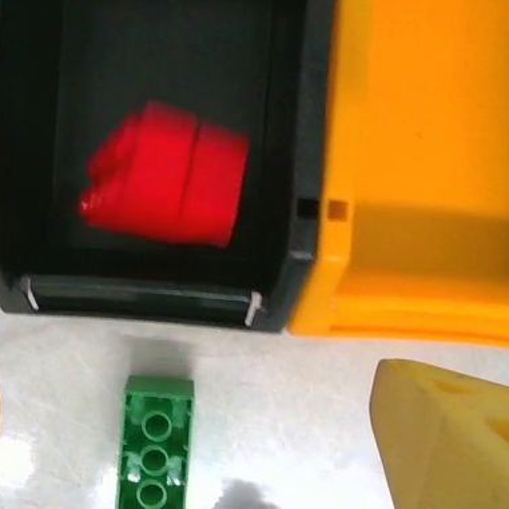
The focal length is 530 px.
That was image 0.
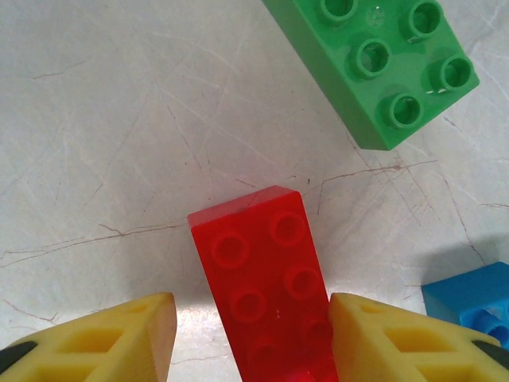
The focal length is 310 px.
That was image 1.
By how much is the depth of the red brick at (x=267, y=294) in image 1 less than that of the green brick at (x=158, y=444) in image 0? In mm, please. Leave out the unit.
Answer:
152
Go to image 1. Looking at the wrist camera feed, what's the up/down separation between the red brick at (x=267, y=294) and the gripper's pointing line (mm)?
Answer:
up: 10
